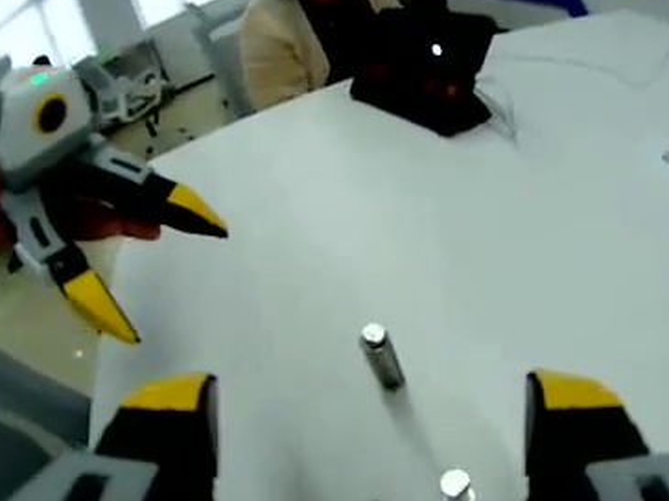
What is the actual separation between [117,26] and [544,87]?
455.5cm

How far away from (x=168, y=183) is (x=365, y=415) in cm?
19.4

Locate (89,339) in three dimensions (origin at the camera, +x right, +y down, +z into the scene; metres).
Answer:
(-1.173, 0.463, 1.555)

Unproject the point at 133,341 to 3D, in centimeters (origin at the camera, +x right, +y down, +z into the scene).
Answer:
(-10.6, 5.1, 18.1)

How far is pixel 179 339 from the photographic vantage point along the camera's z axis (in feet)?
0.99

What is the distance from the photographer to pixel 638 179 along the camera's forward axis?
271 millimetres

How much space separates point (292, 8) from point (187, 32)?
3.85 m

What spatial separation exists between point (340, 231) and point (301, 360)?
0.13 m

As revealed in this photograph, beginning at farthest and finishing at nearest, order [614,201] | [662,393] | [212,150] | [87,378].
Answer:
[87,378]
[212,150]
[614,201]
[662,393]

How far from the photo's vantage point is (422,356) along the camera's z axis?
23.5 centimetres

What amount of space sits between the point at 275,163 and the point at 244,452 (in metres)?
0.35

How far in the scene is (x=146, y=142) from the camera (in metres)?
3.04

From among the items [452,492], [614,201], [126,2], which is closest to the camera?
[452,492]

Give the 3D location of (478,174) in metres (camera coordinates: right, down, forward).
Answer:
(0.137, -0.071, 0.346)

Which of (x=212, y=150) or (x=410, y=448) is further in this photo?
(x=212, y=150)

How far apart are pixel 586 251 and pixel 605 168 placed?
0.378 ft

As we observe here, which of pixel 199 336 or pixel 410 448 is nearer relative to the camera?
pixel 410 448

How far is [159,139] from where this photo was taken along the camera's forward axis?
2.97 metres

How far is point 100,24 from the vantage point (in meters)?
3.23

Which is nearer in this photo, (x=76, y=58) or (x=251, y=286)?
(x=251, y=286)

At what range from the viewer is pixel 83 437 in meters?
0.26

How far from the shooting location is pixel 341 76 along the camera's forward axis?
0.70 metres

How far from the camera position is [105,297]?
18.1 centimetres
